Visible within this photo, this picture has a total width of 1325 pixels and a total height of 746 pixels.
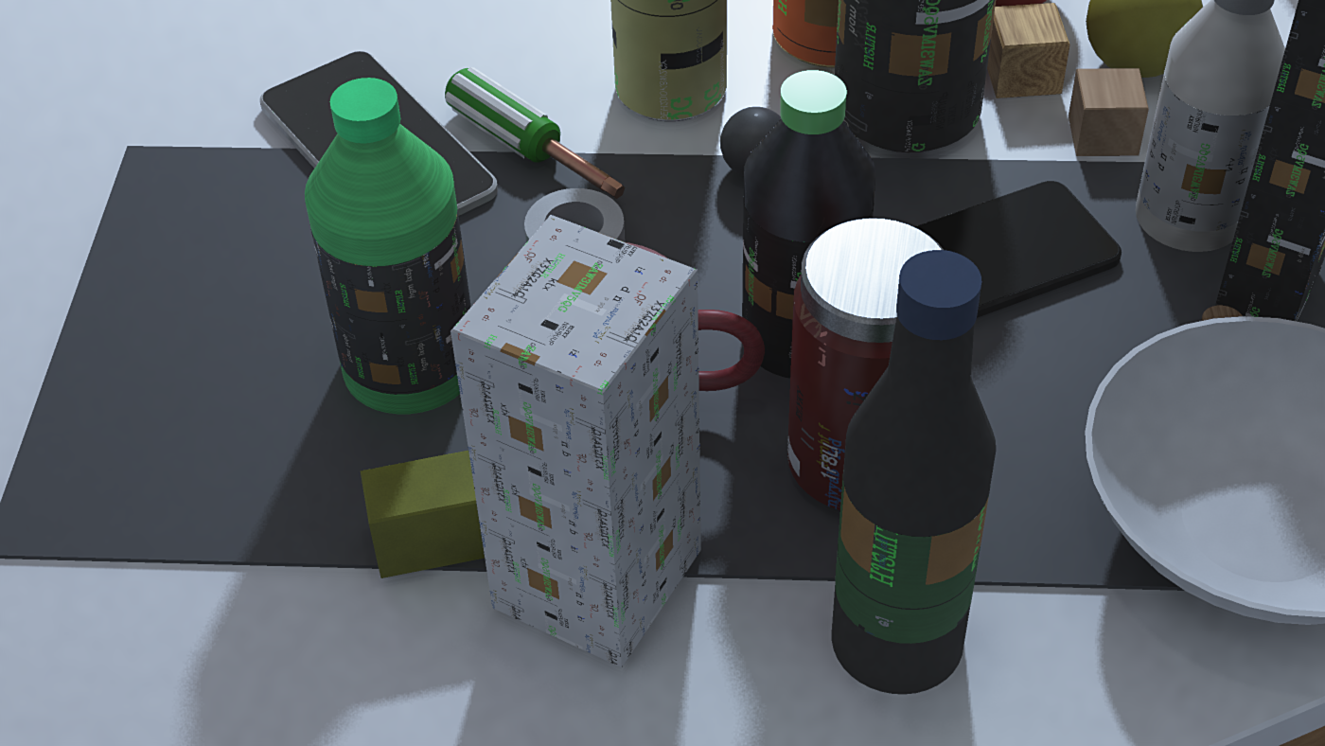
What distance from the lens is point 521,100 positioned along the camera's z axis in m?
1.092

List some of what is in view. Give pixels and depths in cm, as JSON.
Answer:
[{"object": "block", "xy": [1107, 112], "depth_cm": 106.7}]

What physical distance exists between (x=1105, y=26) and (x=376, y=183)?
461mm

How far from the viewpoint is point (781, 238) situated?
2.985ft

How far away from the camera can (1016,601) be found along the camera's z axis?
0.887 m

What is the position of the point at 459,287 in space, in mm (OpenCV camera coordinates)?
(-99, -42, 935)

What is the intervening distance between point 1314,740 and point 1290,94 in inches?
37.88

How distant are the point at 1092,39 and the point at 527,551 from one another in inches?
19.60

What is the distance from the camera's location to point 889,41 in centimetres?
103.2

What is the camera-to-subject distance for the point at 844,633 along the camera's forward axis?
84.7 cm

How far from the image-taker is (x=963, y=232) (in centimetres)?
103.7

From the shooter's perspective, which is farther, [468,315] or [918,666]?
[918,666]

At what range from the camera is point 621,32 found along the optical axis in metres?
1.085

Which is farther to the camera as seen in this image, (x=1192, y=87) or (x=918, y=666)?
(x=1192, y=87)

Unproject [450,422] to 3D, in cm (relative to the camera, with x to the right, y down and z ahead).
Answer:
(-10.6, 2.5, 96.5)

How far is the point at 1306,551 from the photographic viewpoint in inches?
35.21

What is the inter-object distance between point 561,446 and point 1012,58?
0.466 meters

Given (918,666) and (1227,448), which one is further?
(1227,448)
